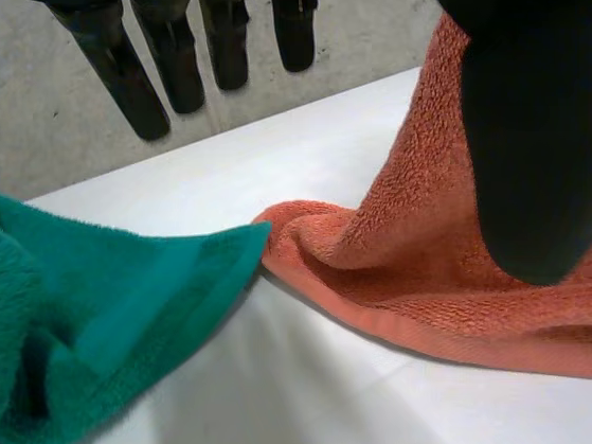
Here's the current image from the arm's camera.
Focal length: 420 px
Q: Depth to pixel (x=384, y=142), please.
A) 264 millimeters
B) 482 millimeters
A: B)
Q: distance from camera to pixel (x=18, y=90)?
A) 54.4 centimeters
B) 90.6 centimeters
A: A)
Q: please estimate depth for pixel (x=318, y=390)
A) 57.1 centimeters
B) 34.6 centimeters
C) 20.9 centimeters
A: C)
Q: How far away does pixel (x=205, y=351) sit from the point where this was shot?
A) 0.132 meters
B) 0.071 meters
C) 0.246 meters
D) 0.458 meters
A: C)
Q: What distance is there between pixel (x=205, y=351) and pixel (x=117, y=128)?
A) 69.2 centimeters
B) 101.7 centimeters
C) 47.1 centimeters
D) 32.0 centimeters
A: C)
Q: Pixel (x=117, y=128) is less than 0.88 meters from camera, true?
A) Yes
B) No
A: A)
